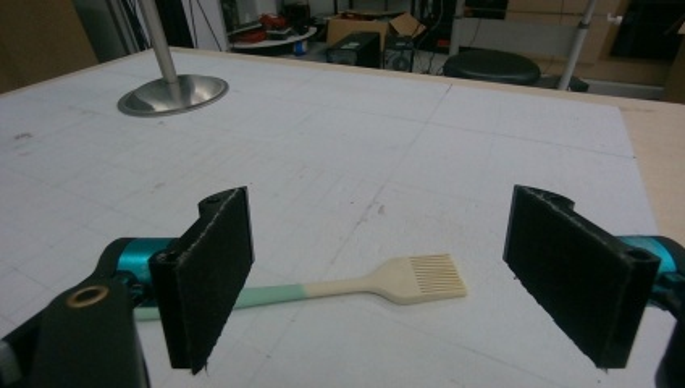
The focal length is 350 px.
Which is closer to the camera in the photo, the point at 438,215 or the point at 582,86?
the point at 438,215

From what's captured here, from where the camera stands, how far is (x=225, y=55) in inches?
25.88

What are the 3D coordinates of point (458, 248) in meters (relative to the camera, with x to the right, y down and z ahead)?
(0.078, 0.037, 0.238)

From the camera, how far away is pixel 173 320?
0.064 metres

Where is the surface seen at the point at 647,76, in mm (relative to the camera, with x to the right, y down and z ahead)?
(1784, -682, 2041)

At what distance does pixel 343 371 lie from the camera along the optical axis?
174mm

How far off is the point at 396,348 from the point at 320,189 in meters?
0.150

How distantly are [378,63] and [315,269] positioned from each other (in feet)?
6.705

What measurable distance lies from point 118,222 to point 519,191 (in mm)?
289

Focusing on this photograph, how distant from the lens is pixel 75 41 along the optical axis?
1.618m

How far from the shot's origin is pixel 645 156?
12.63 inches

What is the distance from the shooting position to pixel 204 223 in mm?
76

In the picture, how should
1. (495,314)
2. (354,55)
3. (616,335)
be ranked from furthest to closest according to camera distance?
(354,55), (495,314), (616,335)

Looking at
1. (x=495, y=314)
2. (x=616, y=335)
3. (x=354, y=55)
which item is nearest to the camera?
(x=616, y=335)

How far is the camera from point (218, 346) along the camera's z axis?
0.615 ft

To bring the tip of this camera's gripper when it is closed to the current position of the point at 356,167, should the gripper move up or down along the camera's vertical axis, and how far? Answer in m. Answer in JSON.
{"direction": "up", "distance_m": 0.031}

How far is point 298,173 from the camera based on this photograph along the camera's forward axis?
31.9cm

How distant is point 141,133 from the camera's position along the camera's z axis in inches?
15.87

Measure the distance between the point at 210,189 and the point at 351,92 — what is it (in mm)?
250

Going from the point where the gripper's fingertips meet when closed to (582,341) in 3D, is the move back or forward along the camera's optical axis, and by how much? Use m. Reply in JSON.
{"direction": "back", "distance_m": 0.040}

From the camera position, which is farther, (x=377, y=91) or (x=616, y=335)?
(x=377, y=91)

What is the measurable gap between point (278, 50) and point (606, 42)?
93.70 inches

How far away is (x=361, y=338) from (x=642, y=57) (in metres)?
2.641

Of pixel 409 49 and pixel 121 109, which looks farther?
pixel 409 49

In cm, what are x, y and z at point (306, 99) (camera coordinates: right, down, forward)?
(-4.7, -12.4, 46.3)

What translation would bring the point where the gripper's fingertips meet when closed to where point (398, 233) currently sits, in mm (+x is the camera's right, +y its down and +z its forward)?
(31, 22, 139)

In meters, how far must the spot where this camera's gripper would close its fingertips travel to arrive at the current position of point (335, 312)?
0.109
